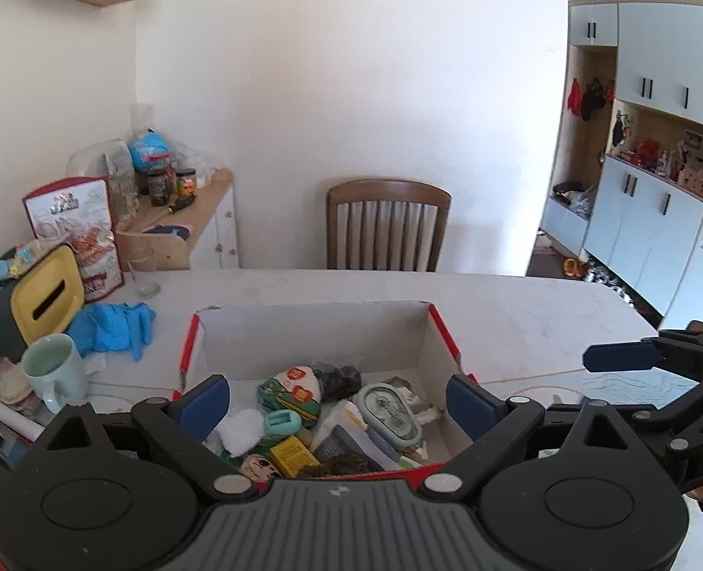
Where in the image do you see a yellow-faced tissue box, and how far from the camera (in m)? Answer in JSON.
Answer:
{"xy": [40, 299], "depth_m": 0.386}

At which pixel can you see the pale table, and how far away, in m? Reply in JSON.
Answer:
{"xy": [510, 309], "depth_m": 0.625}

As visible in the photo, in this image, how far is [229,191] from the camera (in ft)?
3.706

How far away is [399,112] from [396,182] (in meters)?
0.259

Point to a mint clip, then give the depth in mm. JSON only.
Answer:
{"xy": [282, 424], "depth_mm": 337}

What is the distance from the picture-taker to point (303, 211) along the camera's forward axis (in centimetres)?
129.7

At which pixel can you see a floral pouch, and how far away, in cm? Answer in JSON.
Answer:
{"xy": [294, 386], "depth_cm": 38.4}

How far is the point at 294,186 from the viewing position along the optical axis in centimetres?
124.4

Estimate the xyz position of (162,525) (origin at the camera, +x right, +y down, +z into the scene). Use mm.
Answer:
(-31, 39, 43)

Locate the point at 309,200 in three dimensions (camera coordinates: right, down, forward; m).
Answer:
(-0.152, -0.311, 1.281)

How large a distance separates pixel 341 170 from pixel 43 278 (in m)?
1.030

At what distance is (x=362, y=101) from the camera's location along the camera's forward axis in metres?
1.122

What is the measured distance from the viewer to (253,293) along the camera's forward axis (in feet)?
2.019

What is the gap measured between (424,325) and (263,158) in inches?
38.28

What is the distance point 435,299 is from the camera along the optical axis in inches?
25.05

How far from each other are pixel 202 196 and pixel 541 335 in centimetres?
96.5

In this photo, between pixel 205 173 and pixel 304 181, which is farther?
pixel 304 181

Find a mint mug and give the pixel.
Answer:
(54, 369)

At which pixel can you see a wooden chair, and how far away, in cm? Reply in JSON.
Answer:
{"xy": [388, 225], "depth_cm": 130.8}

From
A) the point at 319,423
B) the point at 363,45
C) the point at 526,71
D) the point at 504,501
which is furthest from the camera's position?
the point at 526,71

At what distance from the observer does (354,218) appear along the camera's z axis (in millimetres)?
1268

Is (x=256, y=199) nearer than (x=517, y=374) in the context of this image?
No

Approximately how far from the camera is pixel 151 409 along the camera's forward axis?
8.4cm
